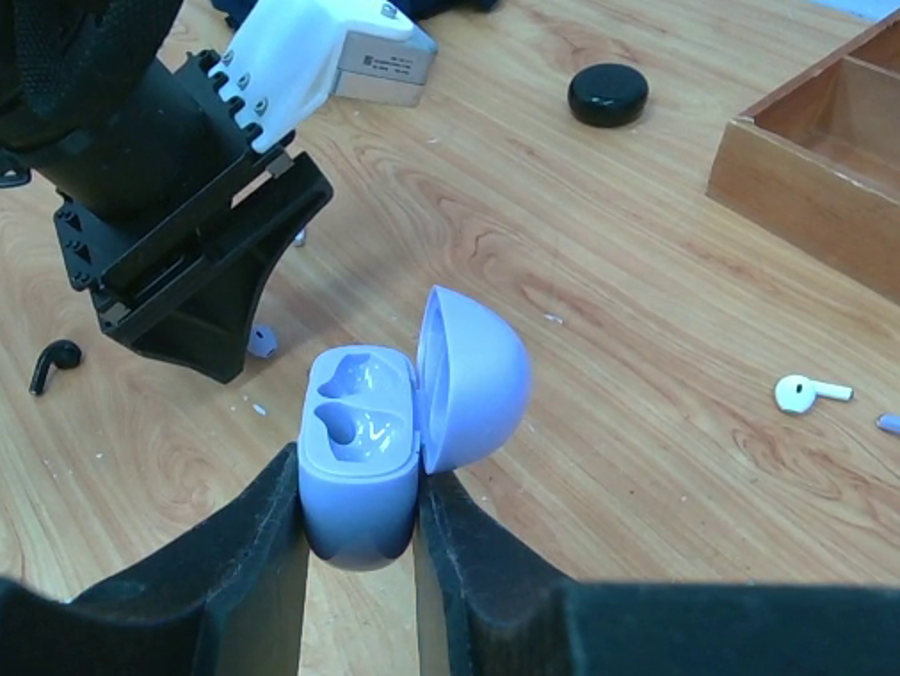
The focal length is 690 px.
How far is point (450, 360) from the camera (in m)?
0.108
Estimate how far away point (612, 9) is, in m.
0.517
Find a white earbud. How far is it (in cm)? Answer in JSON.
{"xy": [795, 394], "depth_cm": 29.8}
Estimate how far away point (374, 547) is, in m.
0.117
